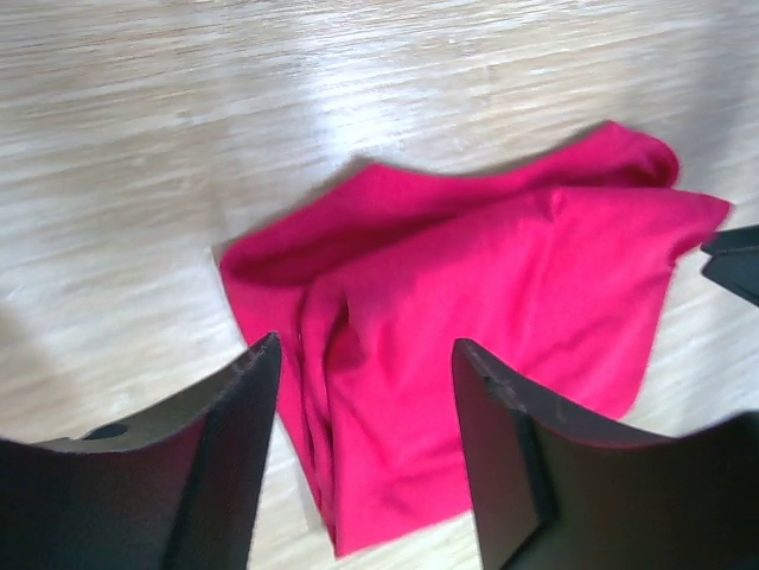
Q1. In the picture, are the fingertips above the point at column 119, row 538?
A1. Yes.

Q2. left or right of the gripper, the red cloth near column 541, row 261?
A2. Right, that's it.

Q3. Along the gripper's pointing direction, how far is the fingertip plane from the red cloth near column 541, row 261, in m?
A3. Estimated 0.077 meters.

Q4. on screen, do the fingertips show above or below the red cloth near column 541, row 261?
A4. The fingertips appear below the red cloth near column 541, row 261 in the picture.

